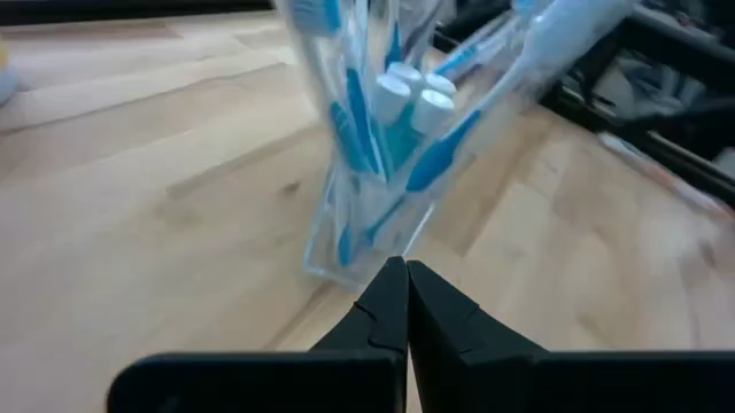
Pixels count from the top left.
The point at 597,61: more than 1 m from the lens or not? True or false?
False.

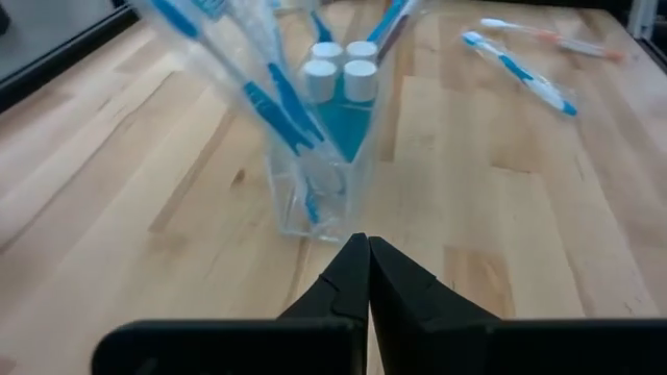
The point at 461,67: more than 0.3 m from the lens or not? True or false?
True.

